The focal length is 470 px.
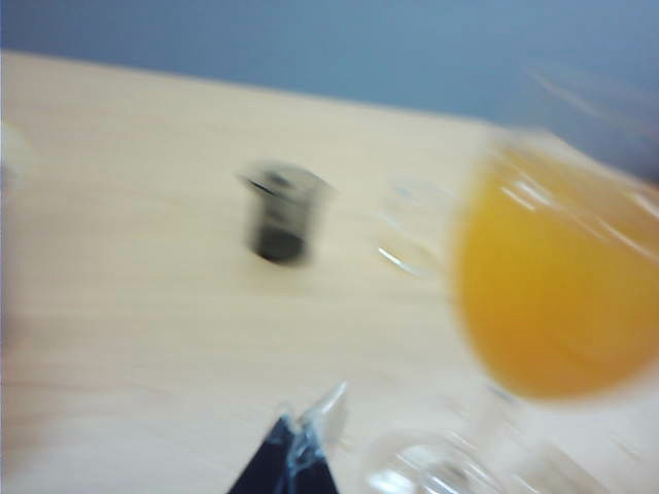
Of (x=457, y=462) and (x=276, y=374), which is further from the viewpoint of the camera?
(x=276, y=374)

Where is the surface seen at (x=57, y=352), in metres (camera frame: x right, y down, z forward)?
(-0.156, 0.058, 0.261)

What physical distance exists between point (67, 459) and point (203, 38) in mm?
614

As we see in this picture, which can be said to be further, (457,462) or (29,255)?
(29,255)

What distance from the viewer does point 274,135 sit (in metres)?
0.593

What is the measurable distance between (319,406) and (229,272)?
0.131m

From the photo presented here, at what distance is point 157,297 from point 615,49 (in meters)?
0.924

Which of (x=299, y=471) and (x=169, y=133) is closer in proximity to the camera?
(x=299, y=471)

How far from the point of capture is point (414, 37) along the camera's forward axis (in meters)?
0.756

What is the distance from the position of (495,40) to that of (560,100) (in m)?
0.197

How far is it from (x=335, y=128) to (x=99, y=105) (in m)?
0.300

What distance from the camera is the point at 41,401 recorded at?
0.236 meters

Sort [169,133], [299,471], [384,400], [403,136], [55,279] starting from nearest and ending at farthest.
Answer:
[299,471], [384,400], [55,279], [169,133], [403,136]

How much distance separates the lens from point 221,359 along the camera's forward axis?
0.282 metres

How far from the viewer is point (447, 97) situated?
83.4cm

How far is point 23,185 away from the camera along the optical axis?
1.258 feet

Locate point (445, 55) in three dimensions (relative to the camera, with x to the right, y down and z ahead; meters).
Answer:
(0.179, -0.324, 0.786)

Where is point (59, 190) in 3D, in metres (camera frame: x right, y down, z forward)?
(-0.231, -0.048, 0.390)

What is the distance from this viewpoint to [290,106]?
27.61 inches

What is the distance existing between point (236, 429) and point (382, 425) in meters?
0.082

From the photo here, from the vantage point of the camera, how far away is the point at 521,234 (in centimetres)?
14.3

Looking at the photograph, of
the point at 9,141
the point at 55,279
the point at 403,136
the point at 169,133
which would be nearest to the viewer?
the point at 55,279

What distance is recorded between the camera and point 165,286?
0.324m
